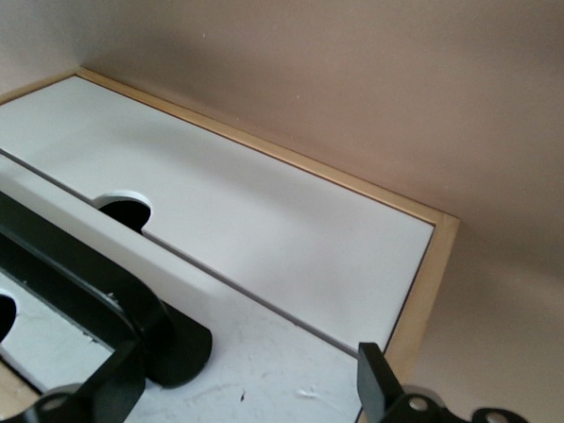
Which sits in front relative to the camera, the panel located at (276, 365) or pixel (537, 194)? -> panel located at (276, 365)
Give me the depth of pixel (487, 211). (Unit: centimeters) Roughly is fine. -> 21
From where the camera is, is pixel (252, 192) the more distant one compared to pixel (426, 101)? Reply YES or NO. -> YES.
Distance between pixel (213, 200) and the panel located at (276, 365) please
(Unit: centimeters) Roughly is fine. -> 10
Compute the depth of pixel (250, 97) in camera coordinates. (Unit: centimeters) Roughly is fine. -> 24
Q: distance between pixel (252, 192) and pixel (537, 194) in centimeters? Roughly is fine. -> 15
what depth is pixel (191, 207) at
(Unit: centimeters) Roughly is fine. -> 21
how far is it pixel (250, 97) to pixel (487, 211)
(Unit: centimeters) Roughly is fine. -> 16
